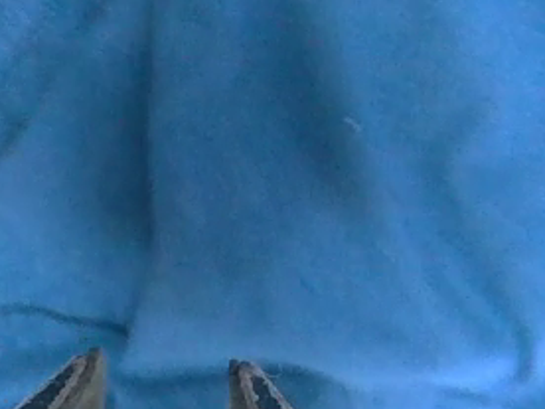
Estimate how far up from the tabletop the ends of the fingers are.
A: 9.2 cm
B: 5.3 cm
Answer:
B
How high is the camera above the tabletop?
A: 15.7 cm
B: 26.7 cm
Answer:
A
